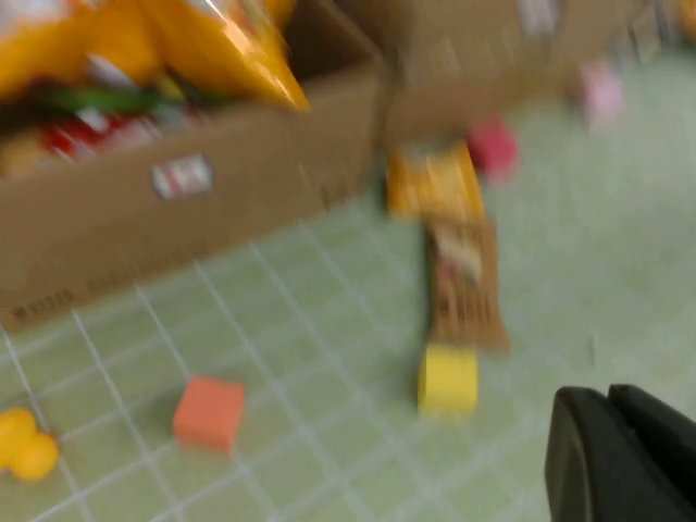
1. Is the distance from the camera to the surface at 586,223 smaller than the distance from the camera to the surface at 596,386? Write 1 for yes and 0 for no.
0
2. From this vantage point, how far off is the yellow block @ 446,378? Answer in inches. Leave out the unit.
18
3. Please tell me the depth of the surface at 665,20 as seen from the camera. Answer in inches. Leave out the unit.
31
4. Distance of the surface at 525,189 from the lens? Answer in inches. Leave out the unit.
25
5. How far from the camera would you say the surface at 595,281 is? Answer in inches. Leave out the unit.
22
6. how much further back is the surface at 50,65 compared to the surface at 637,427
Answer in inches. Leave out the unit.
12
